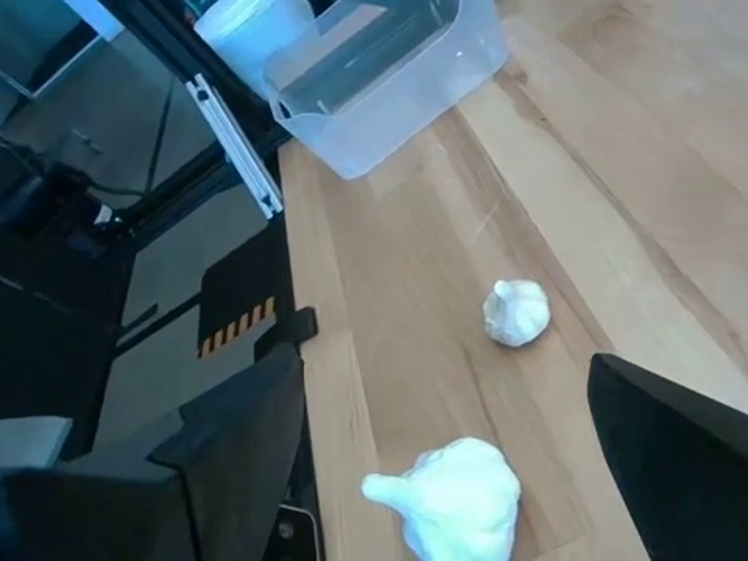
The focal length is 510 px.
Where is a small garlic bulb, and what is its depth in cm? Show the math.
Position in the image: (516, 306)
Opposite edges: (483, 314), (549, 314)
Size in the image = 549 - 483 = 66 px
Real size ≈ 3.4 cm
Depth = focal length · real size / size in the image = 510 · 3.4 / 66 = 26.3 cm
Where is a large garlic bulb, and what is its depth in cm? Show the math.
Position in the image: (454, 497)
Opposite edges: (370, 499), (518, 499)
Size in the image = 518 - 370 = 148 px
Real size ≈ 6.2 cm
Depth = focal length · real size / size in the image = 510 · 6.2 / 148 = 21.4 cm
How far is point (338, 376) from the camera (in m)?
0.332
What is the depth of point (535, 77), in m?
0.389
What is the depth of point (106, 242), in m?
0.598
